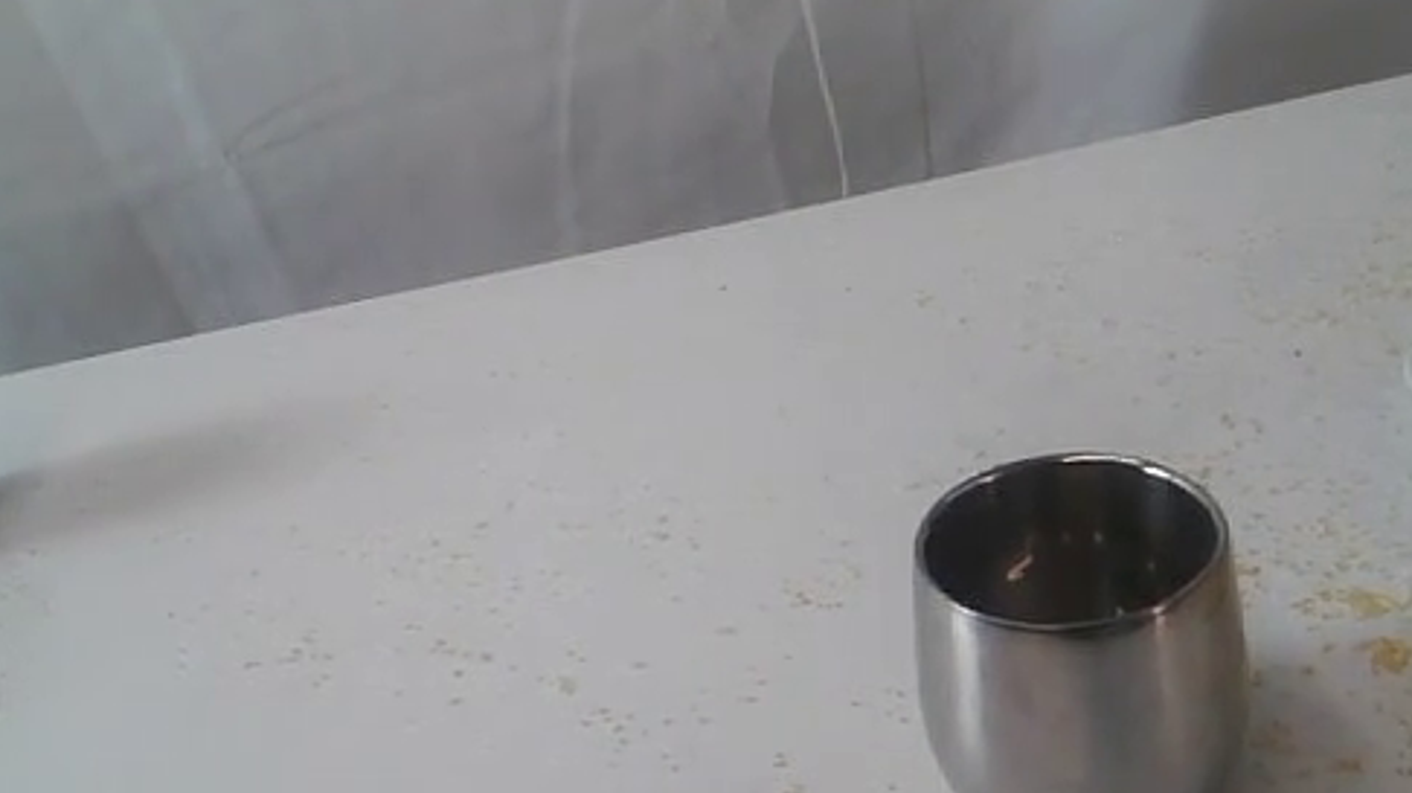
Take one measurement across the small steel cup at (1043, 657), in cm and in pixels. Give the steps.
Real span ≈ 6.9 cm
Edge pixels: (916, 657), (1244, 657)
Span in pixels = 1244 − 916 = 328 px
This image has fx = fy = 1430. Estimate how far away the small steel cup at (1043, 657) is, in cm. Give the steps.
Depth = focal length × real span / span in pixels = 1430 × 6.9 / 328 = 30.1 cm
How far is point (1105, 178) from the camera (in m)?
0.67
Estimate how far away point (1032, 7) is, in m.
0.74
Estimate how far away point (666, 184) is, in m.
0.77
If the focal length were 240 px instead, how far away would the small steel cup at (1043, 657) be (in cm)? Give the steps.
Depth = focal length × real span / span in pixels = 240 × 6.9 / 328 = 5.0 cm
